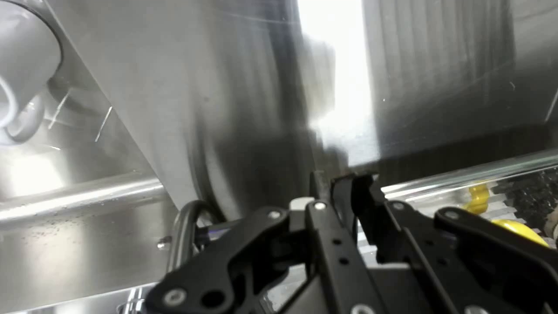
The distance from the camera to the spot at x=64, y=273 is 39.9cm.
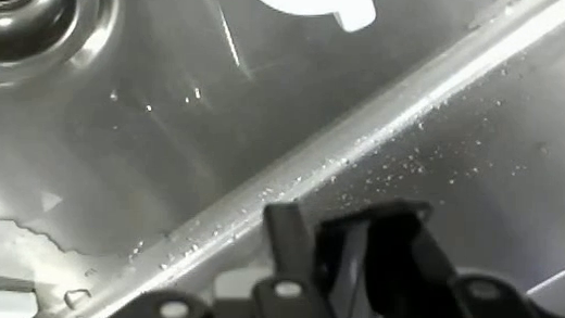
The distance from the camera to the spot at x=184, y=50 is 49.1cm.
